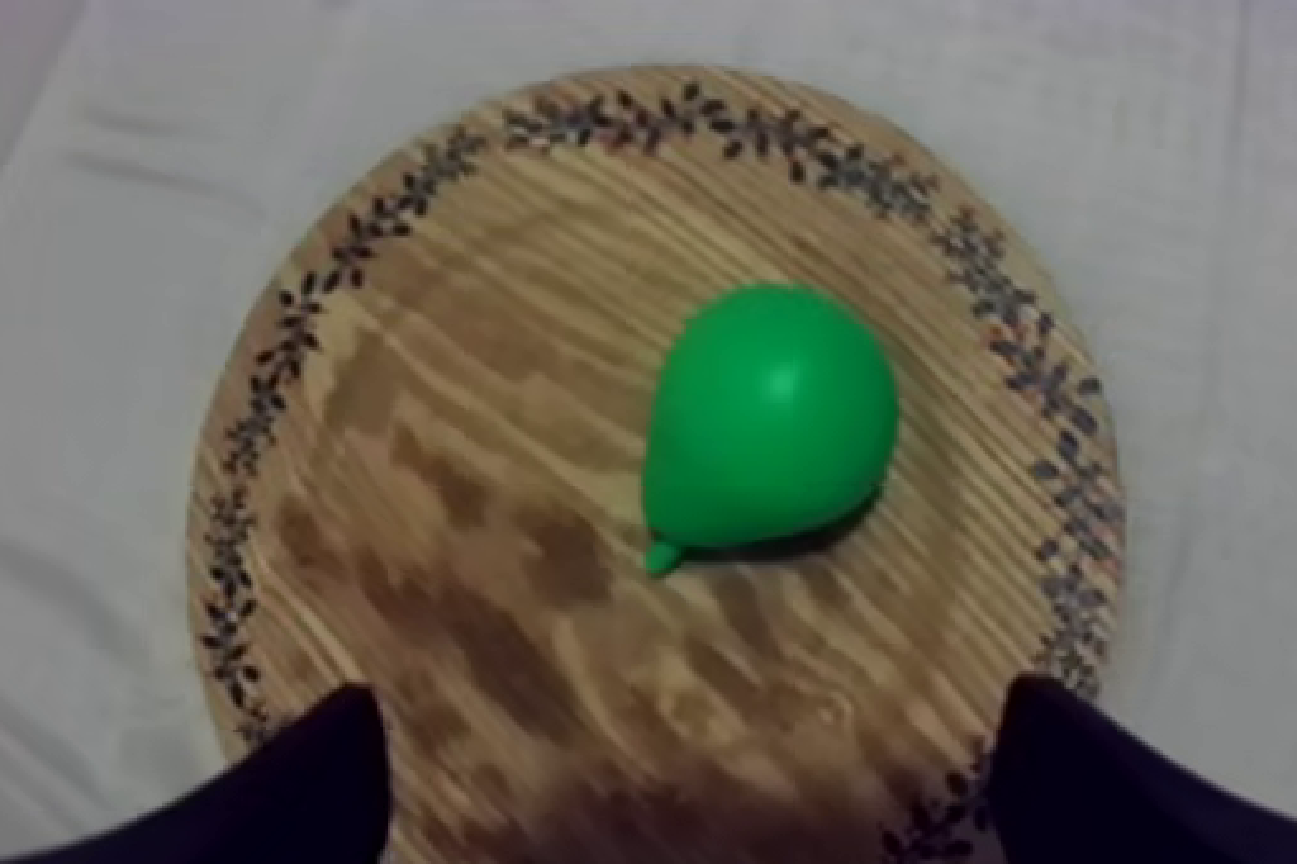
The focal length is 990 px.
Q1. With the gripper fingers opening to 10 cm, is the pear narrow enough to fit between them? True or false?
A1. True

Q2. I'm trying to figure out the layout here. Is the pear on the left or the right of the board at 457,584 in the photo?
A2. Right

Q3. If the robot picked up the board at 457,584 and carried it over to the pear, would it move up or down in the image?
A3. Up

